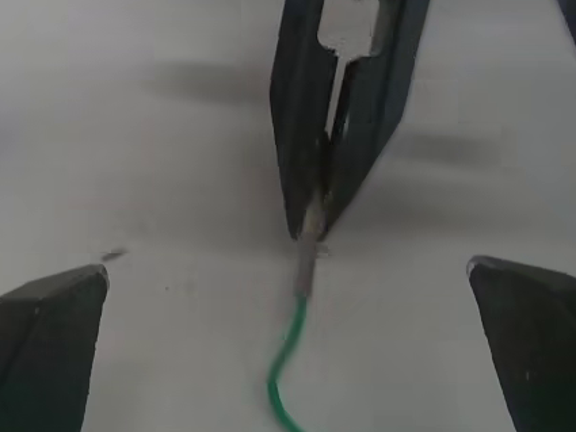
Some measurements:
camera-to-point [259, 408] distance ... 0.141 metres
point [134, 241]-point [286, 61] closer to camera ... point [286, 61]
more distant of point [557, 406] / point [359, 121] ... point [359, 121]
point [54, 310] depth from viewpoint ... 0.075 metres
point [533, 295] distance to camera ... 0.085 metres
